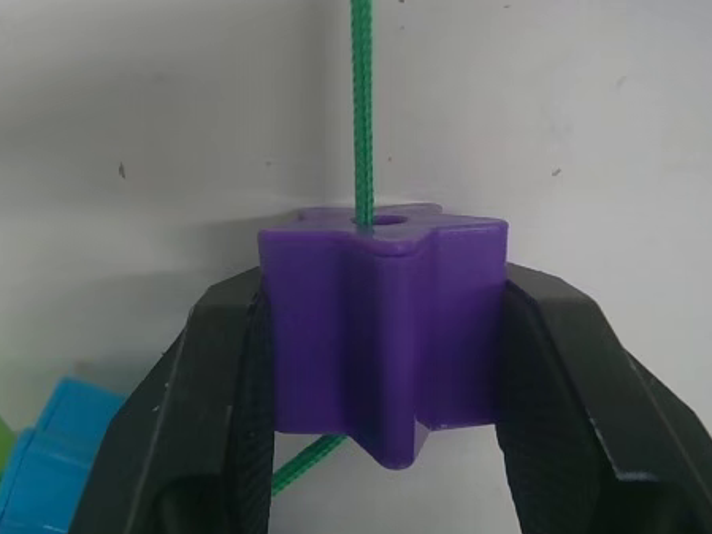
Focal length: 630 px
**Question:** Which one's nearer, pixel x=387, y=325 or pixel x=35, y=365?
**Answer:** pixel x=387, y=325

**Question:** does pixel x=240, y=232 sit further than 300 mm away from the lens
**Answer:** no

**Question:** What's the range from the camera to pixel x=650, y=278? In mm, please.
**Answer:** 112 mm

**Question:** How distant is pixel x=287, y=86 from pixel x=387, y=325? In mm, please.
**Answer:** 42 mm

